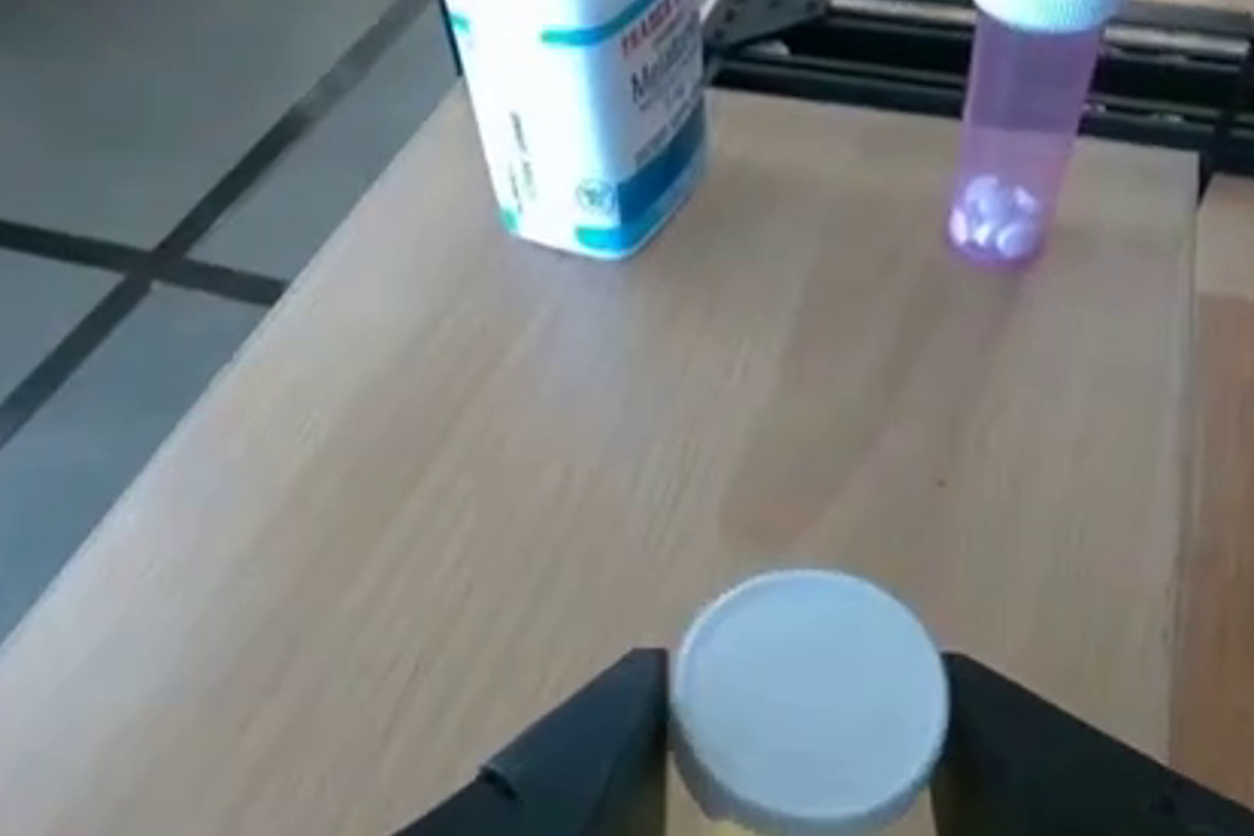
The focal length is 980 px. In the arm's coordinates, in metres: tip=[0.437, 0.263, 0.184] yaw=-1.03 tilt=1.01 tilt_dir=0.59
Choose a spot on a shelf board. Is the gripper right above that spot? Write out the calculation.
Shelf board: pixel (355, 583)
Spot straight below the gripper: (816, 700)
Gap right in the picture ≈ -0.080 m
Gap up in the picture ≈ 0.048 m
Picture right, in the arm's axes = (cos(yaw), sin(yaw)) = (cos(-1.03), sin(-1.03)) = (0.515, -0.857)
Picture up, in the arm's axes = (-sin(yaw), cos(yaw)) = (0.857, 0.515)
Move = gap right × picture right + gap up × picture up = -0.080 × (0.515, -0.857) + 0.048 × (0.857, 0.515) = (0.000, 0.093) m
Target = tip + move = (0.437, 0.263) + (0.000, 0.093) = (0.437, 0.356) m
Distance to move = √(0.000² + 0.093²) = 0.093 m
Lined up (within 0.02 m)? 0.093 ≥ 0.02, so no
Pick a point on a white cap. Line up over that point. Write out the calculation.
White cap: pixel (804, 719)
Spot straight below the gripper: (816, 700)
Gap right in the picture ≈ -0.001 m
Gap up in the picture ≈ -0.010 m
Picture right, in the arm's axes = (cos(yaw), sin(yaw)) = (cos(-1.03), sin(-1.03)) = (0.515, -0.857)
Picture up, in the arm's axes = (-sin(yaw), cos(yaw)) = (0.857, 0.515)
Move = gap right × picture right + gap up × picture up = -0.001 × (0.515, -0.857) + (-0.010) × (0.857, 0.515) = (-0.009, -0.004) m
Target = tip + move = (0.437, 0.263) + (-0.009, -0.004) = (0.428, 0.259) m
Distance to move = √((-0.009)² + (-0.004)²) = 0.010 m
Already lined up (within 0.02 m)? 0.010 < 0.02, so yes
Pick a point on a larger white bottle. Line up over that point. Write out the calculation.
Larger white bottle: pixel (573, 110)
Spot straight below the gripper: (816, 700)
Gap right in the picture ≈ -0.040 m
Gap up in the picture ≈ 0.133 m
Picture right, in the arm's axes = (cos(yaw), sin(yaw)) = (cos(-1.03), sin(-1.03)) = (0.515, -0.857)
Picture up, in the arm's axes = (-sin(yaw), cos(yaw)) = (0.857, 0.515)
Move = gap right × picture right + gap up × picture up = -0.040 × (0.515, -0.857) + 0.133 × (0.857, 0.515) = (0.093, 0.103) m
Target = tip + move = (0.437, 0.263) + (0.093, 0.103) = (0.530, 0.366) m
Distance to move = √(0.093² + 0.103²) = 0.139 m
Already lined up (within 0.02 m)? 0.139 ≥ 0.02, so no
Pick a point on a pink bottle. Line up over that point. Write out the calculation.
Pink bottle: pixel (1025, 128)
Spot straight below the gripper: (816, 700)
Gap right in the picture ≈ 0.050 m
Gap up in the picture ≈ 0.134 m
Picture right, in the arm's axes = (cos(yaw), sin(yaw)) = (cos(-1.03), sin(-1.03)) = (0.515, -0.857)
Picture up, in the arm's axes = (-sin(yaw), cos(yaw)) = (0.857, 0.515)
Move = gap right × picture right + gap up × picture up = 0.050 × (0.515, -0.857) + 0.134 × (0.857, 0.515) = (0.141, 0.026) m
Target = tip + move = (0.437, 0.263) + (0.141, 0.026) = (0.578, 0.289) m
Distance to move = √(0.141² + 0.026²) = 0.143 m
Already lined up (within 0.02 m)? 0.143 ≥ 0.02, so no
